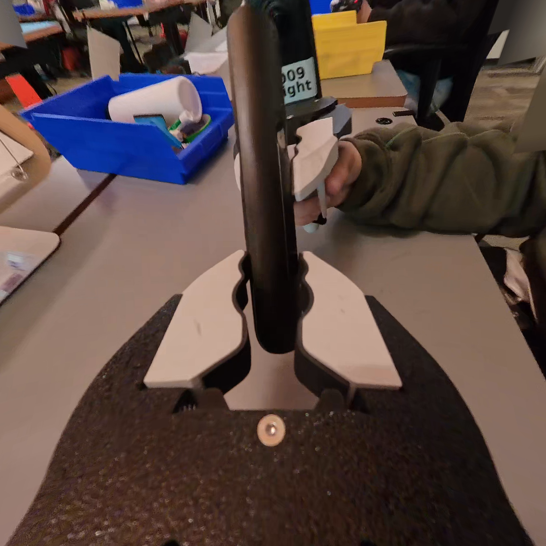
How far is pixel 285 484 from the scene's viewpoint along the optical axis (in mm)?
42

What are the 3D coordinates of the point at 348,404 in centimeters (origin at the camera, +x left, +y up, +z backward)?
(-2.2, -3.8, -6.5)

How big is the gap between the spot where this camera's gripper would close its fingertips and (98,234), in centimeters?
33.2

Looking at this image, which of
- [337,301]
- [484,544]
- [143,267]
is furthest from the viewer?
[143,267]

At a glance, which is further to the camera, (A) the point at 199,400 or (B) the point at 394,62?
(B) the point at 394,62

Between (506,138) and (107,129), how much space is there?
0.518 m

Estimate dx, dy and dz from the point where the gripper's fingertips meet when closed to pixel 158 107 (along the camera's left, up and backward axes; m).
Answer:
(0.214, 0.300, -0.286)

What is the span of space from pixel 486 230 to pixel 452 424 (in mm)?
325

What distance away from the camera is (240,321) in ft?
0.263

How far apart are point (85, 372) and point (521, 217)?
1.661 feet

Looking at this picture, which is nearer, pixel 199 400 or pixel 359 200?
pixel 199 400

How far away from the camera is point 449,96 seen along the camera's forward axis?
0.882m

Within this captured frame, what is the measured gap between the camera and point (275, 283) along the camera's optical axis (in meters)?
0.116

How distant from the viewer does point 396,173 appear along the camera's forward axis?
25.8 cm

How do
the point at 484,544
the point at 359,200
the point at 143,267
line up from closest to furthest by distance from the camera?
the point at 484,544
the point at 359,200
the point at 143,267

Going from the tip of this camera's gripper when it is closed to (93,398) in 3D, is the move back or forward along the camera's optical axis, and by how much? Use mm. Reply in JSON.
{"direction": "back", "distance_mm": 85}

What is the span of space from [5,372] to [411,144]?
1.593ft

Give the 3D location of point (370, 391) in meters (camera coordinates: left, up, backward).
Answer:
(-0.026, -0.031, -0.060)

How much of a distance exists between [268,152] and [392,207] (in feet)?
0.752

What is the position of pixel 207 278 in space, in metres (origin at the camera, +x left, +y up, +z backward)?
(0.029, -0.002, -0.102)

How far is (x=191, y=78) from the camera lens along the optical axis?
17.51 inches

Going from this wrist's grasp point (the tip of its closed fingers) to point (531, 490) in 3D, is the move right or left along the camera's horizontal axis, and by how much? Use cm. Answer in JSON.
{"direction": "right", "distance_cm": 17.8}

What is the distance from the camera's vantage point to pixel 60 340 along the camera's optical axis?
246mm

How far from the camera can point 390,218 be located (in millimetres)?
288

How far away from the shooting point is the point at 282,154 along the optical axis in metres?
0.114

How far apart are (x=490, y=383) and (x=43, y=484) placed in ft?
0.925

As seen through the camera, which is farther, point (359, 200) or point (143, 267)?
point (143, 267)
